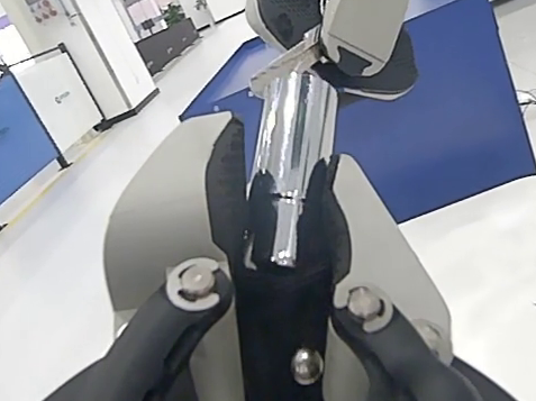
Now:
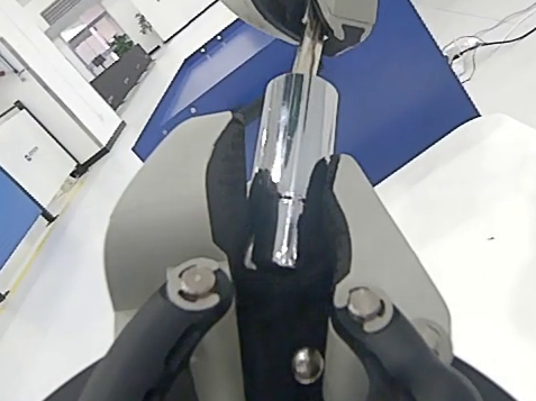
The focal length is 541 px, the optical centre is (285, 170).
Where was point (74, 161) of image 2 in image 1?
[101, 115]
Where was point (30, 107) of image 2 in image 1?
[73, 52]
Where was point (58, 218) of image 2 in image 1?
[72, 166]
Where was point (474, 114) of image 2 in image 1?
[534, 170]
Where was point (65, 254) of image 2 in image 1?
[69, 202]
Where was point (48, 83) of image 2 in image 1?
[95, 34]
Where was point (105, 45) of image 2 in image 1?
[157, 11]
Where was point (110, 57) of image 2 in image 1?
[159, 24]
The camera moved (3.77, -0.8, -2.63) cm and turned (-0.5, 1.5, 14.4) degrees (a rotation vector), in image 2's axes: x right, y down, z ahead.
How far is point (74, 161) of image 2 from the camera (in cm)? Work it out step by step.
In image 1: (101, 115)
Lens distortion: small
With the camera's turn undone = (101, 115) rotated by (0.5, -1.5, -14.4) degrees = (76, 159)
Parallax in x = 76 - 74 = 2 px, too small to triangulate
Depth ≈ 659.7 cm
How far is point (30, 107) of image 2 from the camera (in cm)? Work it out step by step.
In image 1: (73, 52)
Lens distortion: small
With the camera's turn undone = (73, 52) rotated by (0.5, -1.5, -14.4) degrees = (33, 105)
Parallax in x = 33 - 30 = 3 px, too small to triangulate
Depth ≈ 607.5 cm
